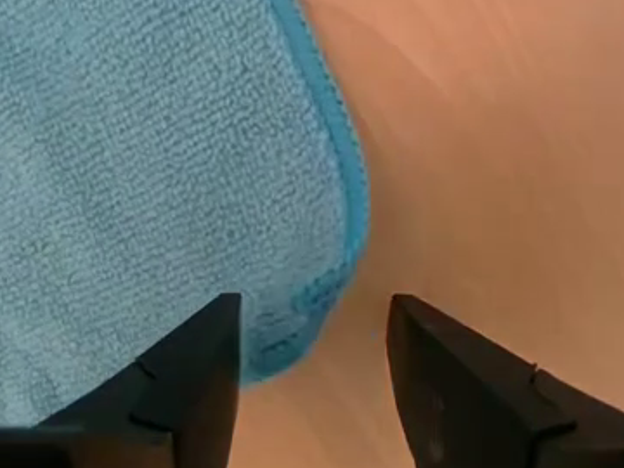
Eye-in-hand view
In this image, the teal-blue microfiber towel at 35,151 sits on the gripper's left.
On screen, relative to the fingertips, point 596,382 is lower.
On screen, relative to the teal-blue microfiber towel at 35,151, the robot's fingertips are lower.
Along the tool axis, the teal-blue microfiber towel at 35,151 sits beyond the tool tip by 1 inch.
